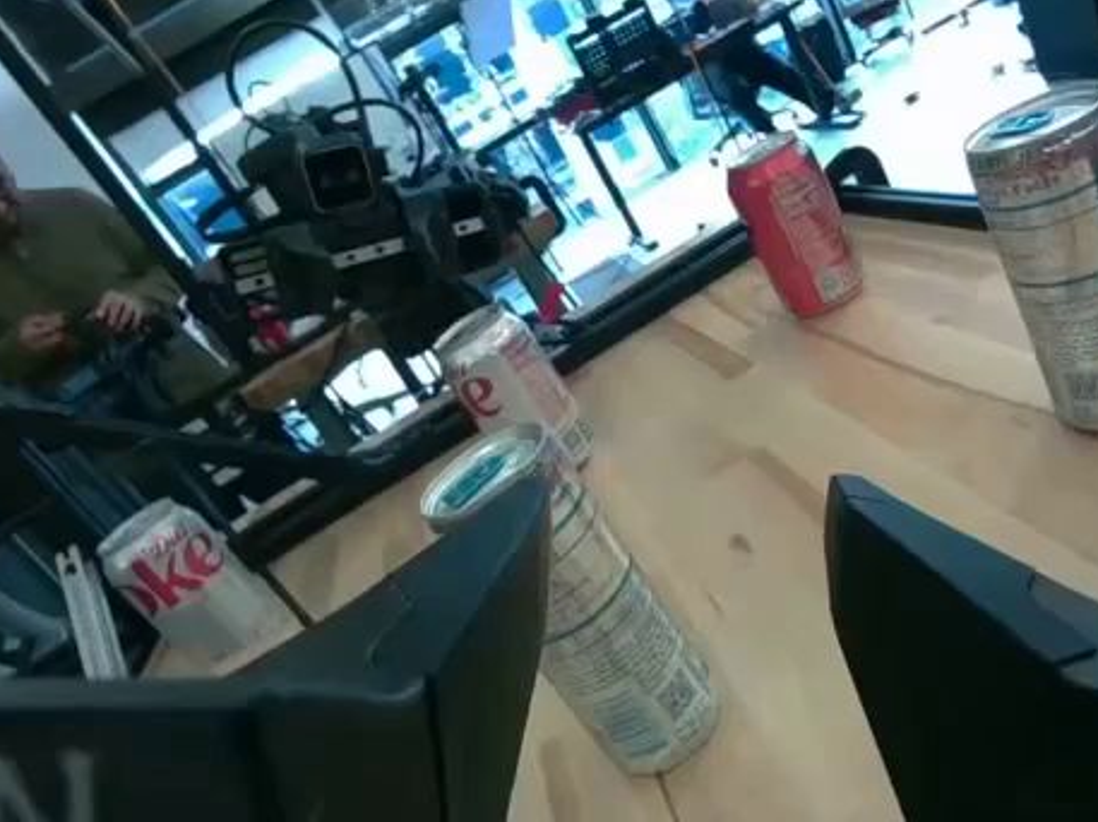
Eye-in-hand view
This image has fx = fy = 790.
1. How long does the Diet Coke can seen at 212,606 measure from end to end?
around 4.5 inches
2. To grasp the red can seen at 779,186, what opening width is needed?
around 2.5 inches
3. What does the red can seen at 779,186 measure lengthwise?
around 5.0 inches
